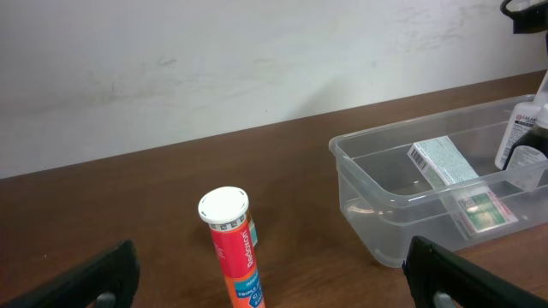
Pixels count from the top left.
Input: From the jaws, how far left or right is the white cap at (x=223, y=204)?
Output: 0.033 m left
Input: Which side would I find the white spray bottle on relative to my fingers, left or right?
Output: right
Input: How much more must the gripper move forward for its fingers to be level with the white cap at (x=223, y=204)?
Output: 0.080 m
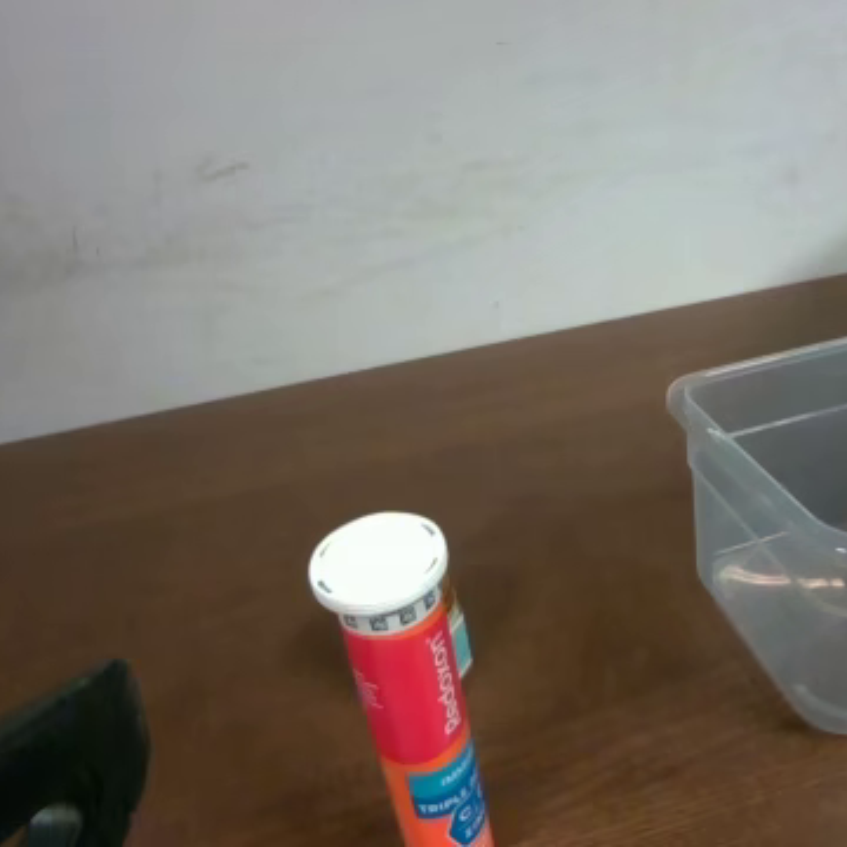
Input: From the jaws, how far left or right is the white cap?
Output: 0.033 m left
Input: How much more must the gripper move forward for its fingers to be level with the white cap?
Output: 0.080 m
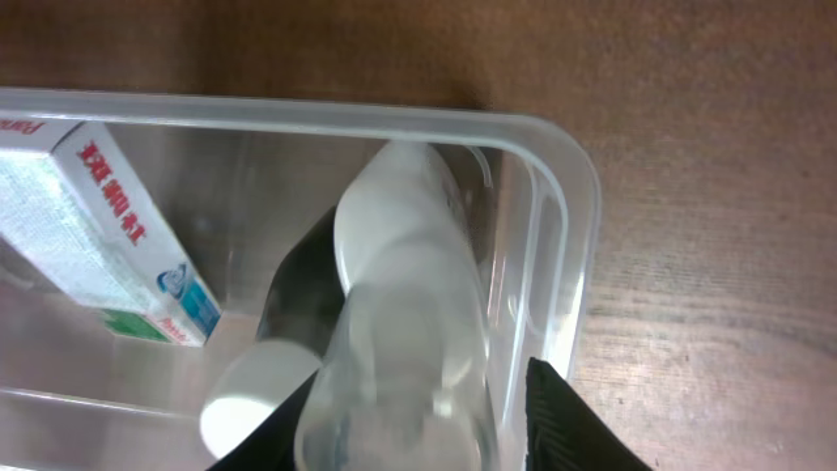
Input: From the jaws, how far left or right is the white cap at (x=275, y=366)?
Output: 0.036 m left
Input: How much more must the gripper move forward for its fingers to be level with the white cap?
Output: 0.013 m
